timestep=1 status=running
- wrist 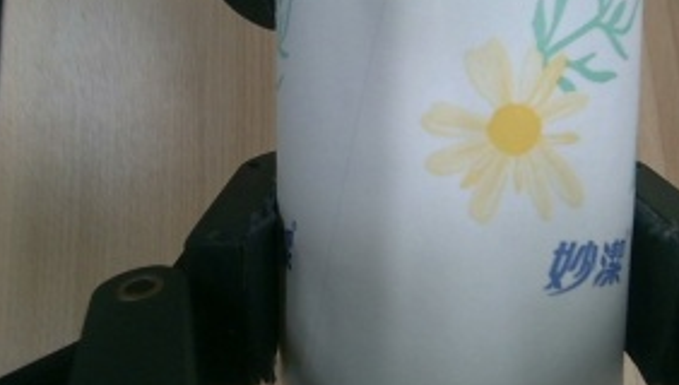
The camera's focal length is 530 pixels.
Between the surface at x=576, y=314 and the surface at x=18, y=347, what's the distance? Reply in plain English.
Best guess: 15.6 cm.
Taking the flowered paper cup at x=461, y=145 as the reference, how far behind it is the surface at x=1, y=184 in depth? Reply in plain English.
by 10.5 cm
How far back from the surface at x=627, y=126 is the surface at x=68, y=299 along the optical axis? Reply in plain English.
That's about 9.8 cm.
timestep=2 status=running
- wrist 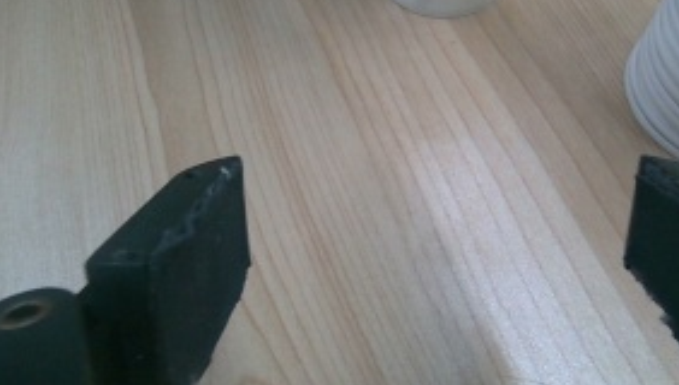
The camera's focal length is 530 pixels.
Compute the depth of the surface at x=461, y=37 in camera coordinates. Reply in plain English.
20.2 cm.
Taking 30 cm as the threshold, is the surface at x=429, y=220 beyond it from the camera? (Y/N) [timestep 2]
N
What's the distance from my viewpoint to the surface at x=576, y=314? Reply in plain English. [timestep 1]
The depth is 6.4 cm.
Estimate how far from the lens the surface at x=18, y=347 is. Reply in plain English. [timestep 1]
Its depth is about 16.0 cm.
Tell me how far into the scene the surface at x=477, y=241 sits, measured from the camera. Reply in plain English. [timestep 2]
Estimated at 16.5 cm.
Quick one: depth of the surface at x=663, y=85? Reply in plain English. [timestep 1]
Looks like 16.8 cm.
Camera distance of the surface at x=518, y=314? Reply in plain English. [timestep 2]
About 15.4 cm from the camera.
